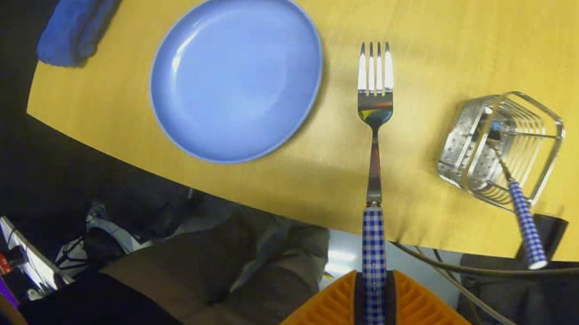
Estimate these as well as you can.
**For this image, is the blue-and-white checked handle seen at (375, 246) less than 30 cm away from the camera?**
Yes

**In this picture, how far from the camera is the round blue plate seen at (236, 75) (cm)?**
31.8 cm

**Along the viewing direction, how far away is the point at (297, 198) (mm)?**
325 mm

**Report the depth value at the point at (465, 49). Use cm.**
26.1 cm

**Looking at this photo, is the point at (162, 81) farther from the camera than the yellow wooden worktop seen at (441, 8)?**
Yes

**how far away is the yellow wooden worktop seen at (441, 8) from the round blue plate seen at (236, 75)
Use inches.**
9.9 in

